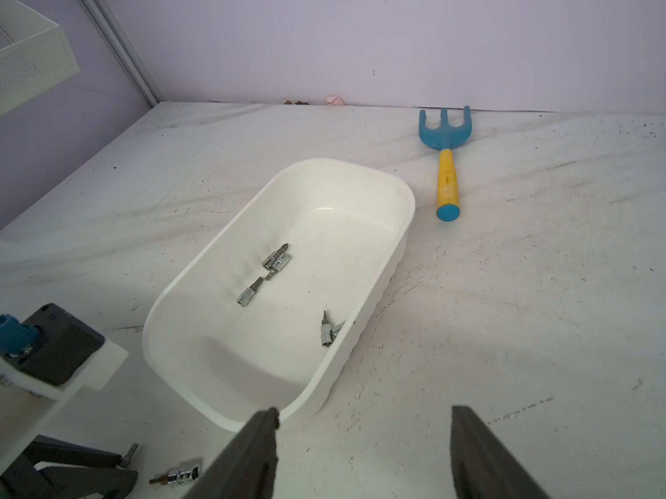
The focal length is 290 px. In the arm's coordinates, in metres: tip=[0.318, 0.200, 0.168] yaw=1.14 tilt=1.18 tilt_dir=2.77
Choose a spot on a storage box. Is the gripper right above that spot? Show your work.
Storage box: pixel (392, 190)
Where the gripper would land: (392, 481)
Gap right in the picture ≈ 0.019 m
Gap up in the picture ≈ 0.222 m
Picture right, in the arm's axes = (cos(yaw), sin(yaw)) = (cos(1.14), sin(1.14)) = (0.418, 0.909)
Picture up, in the arm's axes = (-sin(yaw), cos(yaw)) = (-0.909, 0.418)
Move = gap right * picture right + gap up * picture up = 0.019 * (0.418, 0.909) + 0.222 * (-0.909, 0.418) = (-0.194, 0.110) m
Target = tip + move = (0.318, 0.200) + (-0.194, 0.110) = (0.124, 0.310) m
Distance to move = sqrt((-0.194)^2 + 0.110^2) = 0.223 m
Lined up (within 0.02 m)? 0.223 >= 0.02, so no
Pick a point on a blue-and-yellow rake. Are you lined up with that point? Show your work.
Blue-and-yellow rake: pixel (444, 150)
Where the gripper would land: (392, 481)
Gap right in the picture ≈ 0.091 m
Gap up in the picture ≈ 0.324 m
Picture right, in the arm's axes = (cos(yaw), sin(yaw)) = (cos(1.14), sin(1.14)) = (0.418, 0.909)
Picture up, in the arm's axes = (-sin(yaw), cos(yaw)) = (-0.909, 0.418)
Move = gap right * picture right + gap up * picture up = 0.091 * (0.418, 0.909) + 0.324 * (-0.909, 0.418) = (-0.256, 0.218) m
Target = tip + move = (0.318, 0.200) + (-0.256, 0.218) = (0.062, 0.418) m
Distance to move = sqrt((-0.256)^2 + 0.218^2) = 0.336 m
Lined up (within 0.02 m)? 0.336 >= 0.02, so no
